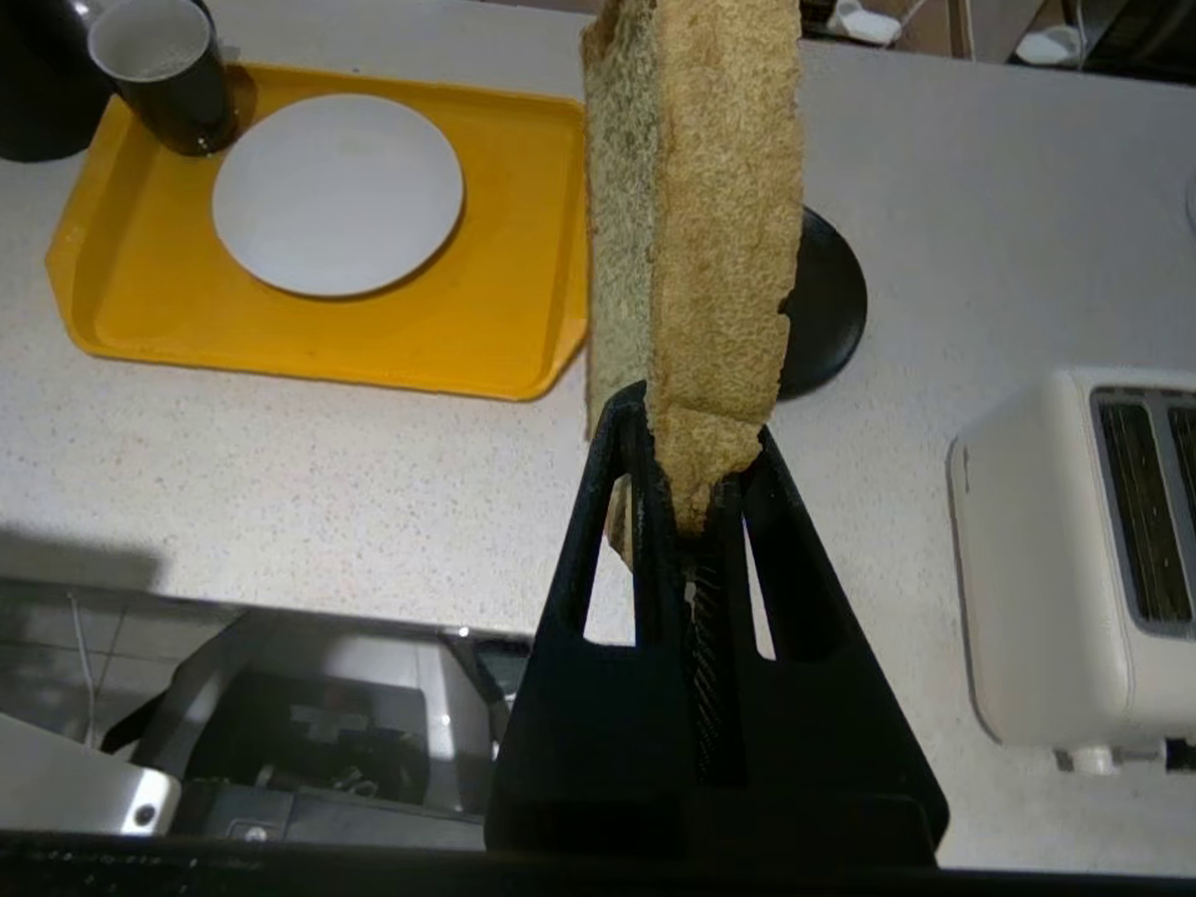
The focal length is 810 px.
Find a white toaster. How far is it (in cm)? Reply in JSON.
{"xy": [1141, 645], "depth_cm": 42.5}
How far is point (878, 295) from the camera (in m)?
0.685
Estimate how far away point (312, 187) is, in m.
0.677
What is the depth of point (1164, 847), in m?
0.544
